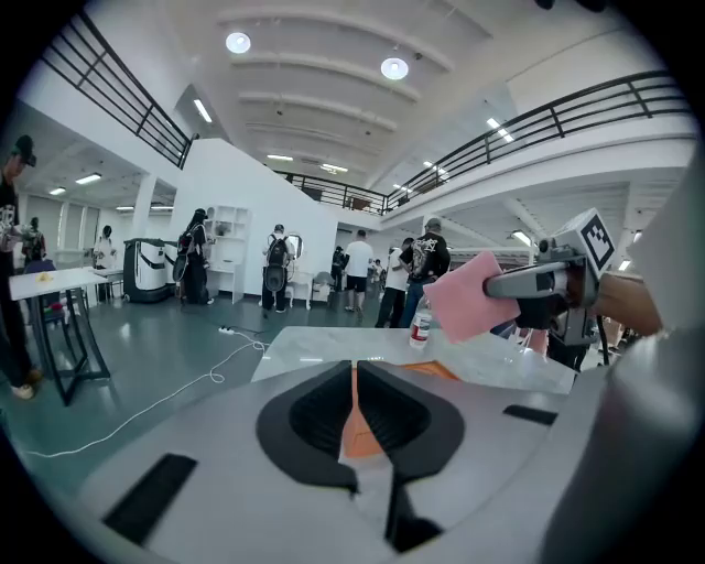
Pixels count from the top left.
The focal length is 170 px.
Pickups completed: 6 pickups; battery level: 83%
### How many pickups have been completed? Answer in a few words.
6 pickups

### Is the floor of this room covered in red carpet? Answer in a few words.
No, it's a smooth greenish floor.

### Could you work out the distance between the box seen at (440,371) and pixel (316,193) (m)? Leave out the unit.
5.88

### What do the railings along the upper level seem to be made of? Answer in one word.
Metal

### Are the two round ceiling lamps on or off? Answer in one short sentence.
The two round ceiling lamps are on.

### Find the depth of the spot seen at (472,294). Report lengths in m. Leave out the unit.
0.19

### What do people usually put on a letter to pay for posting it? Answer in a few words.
A postage stamp

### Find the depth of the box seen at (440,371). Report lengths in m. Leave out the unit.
0.33

